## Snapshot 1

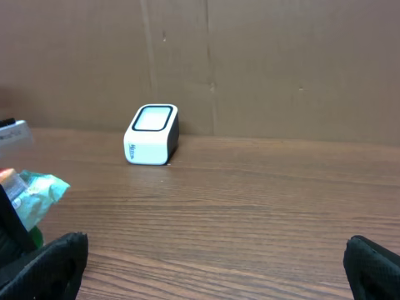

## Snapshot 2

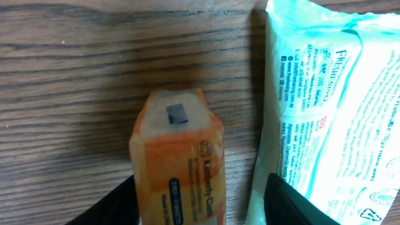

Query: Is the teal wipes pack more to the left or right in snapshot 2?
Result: right
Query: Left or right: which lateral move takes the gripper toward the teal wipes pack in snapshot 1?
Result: left
